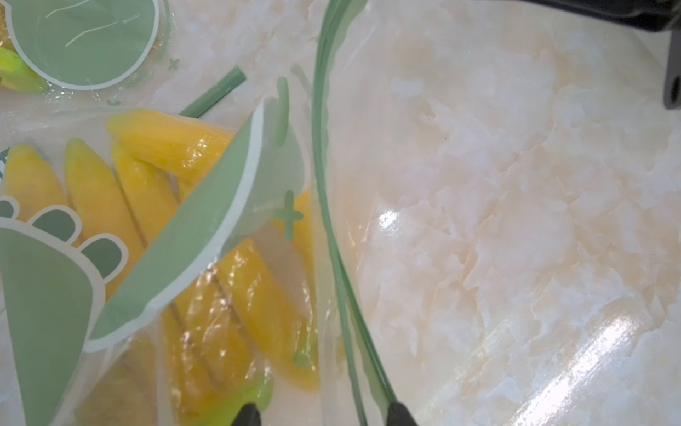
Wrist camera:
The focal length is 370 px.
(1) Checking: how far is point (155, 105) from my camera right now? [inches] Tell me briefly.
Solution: Seen from the camera, point (155, 105) lies at a depth of 11.8in.
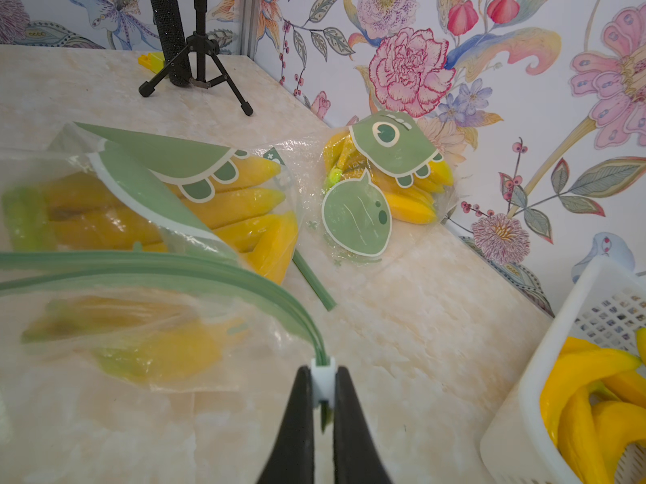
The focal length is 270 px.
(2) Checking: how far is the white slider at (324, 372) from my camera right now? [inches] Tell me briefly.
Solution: Seen from the camera, the white slider at (324, 372) lies at a depth of 3.6in.
